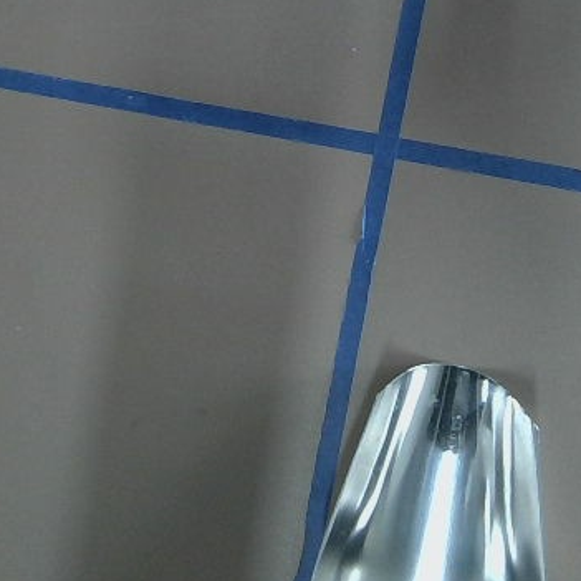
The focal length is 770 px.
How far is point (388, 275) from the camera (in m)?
0.353
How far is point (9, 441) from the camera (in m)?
0.371
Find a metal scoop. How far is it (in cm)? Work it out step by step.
Location: (436, 507)
Edge pixels: (346, 476), (537, 476)
Span in the image = 537 - 346 = 191 px
Actual span ≈ 8.3 cm
Distance from the camera = focal length * actual span / span in the image = 770 * 8.3 / 191 = 33.5 cm
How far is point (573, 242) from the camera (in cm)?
34.5
